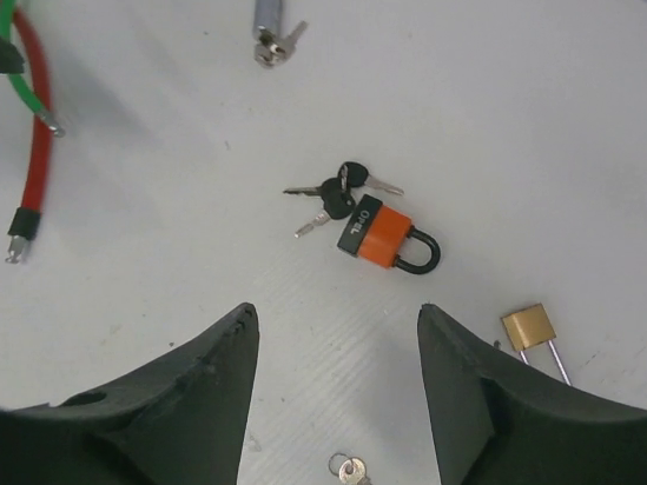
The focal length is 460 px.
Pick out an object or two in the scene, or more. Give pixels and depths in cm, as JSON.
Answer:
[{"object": "small key", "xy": [357, 473], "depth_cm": 31.6}]

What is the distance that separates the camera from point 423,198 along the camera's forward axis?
357 millimetres

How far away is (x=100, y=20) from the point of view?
464mm

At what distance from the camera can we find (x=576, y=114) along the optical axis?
35.1cm

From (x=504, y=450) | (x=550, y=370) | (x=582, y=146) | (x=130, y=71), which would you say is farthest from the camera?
(x=130, y=71)

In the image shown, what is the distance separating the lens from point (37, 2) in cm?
48.6

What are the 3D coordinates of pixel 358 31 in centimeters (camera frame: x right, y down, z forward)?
(3.1, -18.5, 40.6)

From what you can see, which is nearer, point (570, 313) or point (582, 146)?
point (570, 313)

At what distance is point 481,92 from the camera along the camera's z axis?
37.0 centimetres

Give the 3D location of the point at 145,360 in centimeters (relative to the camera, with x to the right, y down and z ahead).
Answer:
(-14.2, 9.5, 36.8)

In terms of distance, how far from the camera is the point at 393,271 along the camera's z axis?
34.8 cm

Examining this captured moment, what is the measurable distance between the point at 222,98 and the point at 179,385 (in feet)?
1.222

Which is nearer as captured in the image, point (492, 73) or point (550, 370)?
point (550, 370)

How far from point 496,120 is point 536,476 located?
0.347 meters

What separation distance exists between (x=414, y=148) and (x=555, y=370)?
0.196 metres

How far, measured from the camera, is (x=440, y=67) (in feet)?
1.256

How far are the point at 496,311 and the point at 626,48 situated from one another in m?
0.237

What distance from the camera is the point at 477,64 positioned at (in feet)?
1.238
